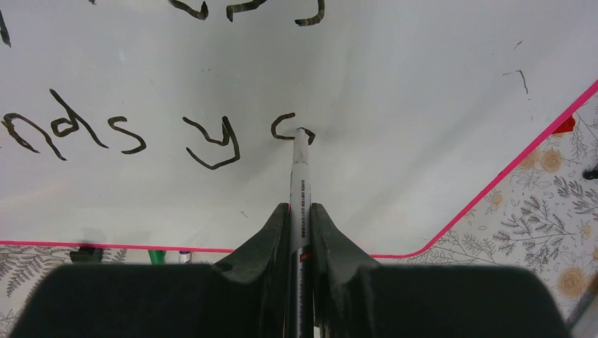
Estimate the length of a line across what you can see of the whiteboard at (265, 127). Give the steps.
Real size ≈ 30.5 cm
Opposite edges: (13, 127), (546, 127)
Apparent size = 546 - 13 = 533 px
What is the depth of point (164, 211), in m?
0.24
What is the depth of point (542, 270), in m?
0.38
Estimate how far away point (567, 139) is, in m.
0.38
